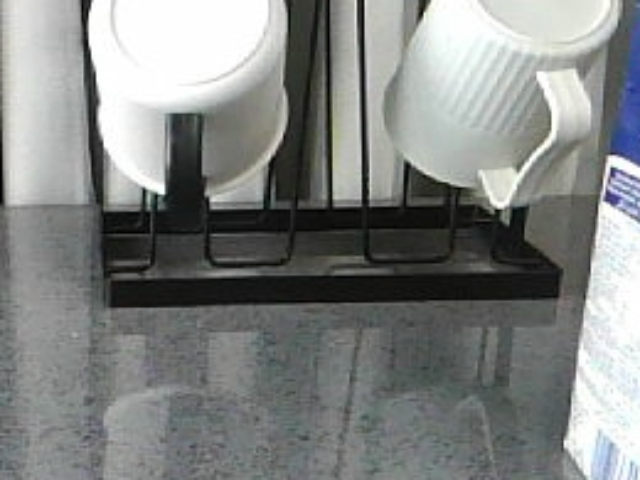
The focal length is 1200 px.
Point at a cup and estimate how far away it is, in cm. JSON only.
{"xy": [488, 104], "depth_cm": 53.5}
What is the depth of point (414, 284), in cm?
58.6
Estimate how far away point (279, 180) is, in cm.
74.5
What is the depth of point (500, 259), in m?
0.62
